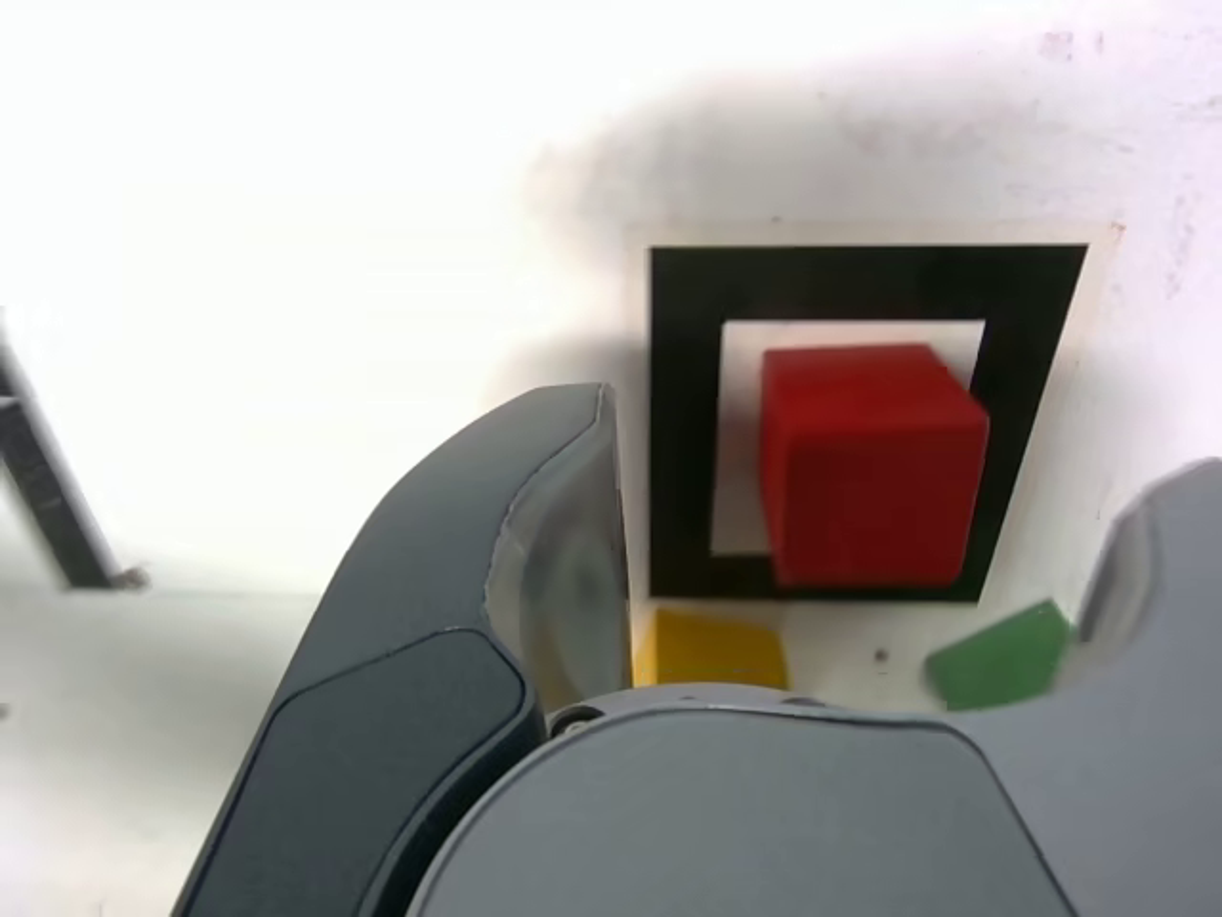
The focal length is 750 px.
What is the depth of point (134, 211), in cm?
17.3
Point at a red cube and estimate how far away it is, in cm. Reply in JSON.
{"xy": [871, 434], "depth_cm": 14.6}
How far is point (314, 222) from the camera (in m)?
0.171
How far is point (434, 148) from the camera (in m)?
0.162
